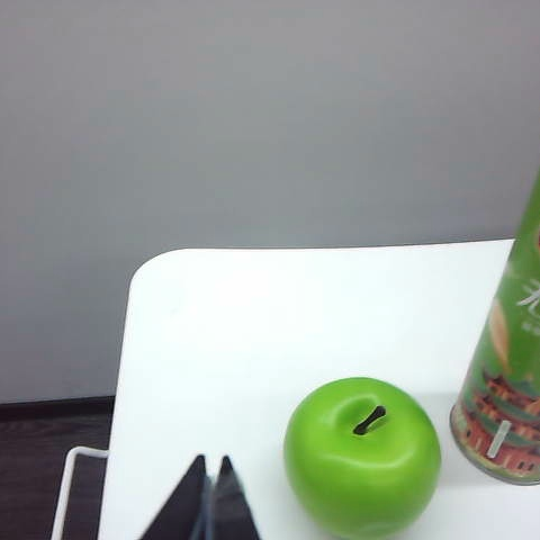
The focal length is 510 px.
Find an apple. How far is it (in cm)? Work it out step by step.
Location: (361, 450)
Edges: (294, 491), (431, 423)
Size in pixels = sqrt((431 - 294)**2 + (491 - 423)**2) = 153 px
Real size ~ 7.8 cm
Distance from the camera = focal length * real size / size in pixels = 510 * 7.8 / 153 = 26.0 cm
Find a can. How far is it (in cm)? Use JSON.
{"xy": [537, 381], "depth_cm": 25.0}
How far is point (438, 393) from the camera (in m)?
0.35
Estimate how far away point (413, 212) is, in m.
0.88
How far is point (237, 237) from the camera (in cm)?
88.4
